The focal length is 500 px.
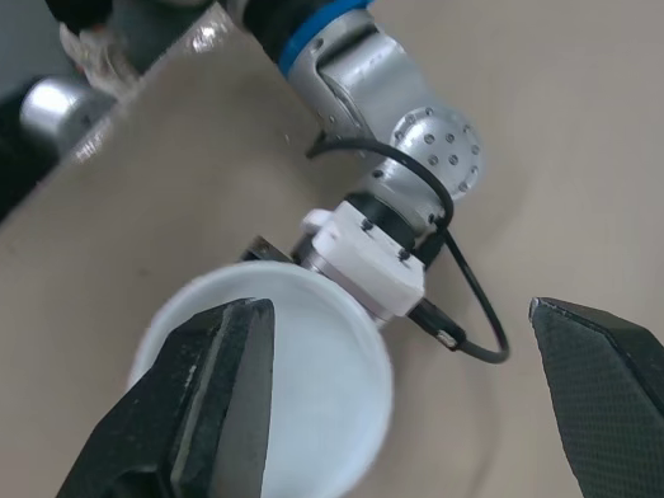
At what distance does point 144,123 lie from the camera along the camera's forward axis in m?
0.304

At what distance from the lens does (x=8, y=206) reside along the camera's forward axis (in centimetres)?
29.6

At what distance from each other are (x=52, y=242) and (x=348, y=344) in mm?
196

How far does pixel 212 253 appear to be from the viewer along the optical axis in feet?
0.934

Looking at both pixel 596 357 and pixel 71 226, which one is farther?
pixel 71 226

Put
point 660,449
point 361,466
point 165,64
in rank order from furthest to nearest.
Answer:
point 165,64
point 361,466
point 660,449

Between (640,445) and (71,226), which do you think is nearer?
(640,445)

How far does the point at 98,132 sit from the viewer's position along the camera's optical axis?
295 millimetres

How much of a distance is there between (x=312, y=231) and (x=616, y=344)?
0.497 ft

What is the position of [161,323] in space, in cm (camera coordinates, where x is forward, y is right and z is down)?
(14.4, -4.9, 2.1)

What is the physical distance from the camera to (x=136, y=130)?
301mm

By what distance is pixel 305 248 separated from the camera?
210mm

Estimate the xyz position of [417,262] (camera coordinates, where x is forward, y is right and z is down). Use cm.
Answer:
(21.6, 3.7, 0.6)

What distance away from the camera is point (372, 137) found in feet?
0.861

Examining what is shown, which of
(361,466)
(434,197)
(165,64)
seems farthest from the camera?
(165,64)

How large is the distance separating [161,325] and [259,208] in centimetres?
16.3

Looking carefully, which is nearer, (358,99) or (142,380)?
(142,380)

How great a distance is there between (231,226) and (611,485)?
24.9 centimetres

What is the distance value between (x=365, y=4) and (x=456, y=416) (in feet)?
0.763

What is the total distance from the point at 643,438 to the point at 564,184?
339 millimetres

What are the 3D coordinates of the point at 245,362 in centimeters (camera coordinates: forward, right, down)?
(7.4, -1.3, 1.7)

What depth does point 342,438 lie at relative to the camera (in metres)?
0.139

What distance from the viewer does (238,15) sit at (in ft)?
0.917
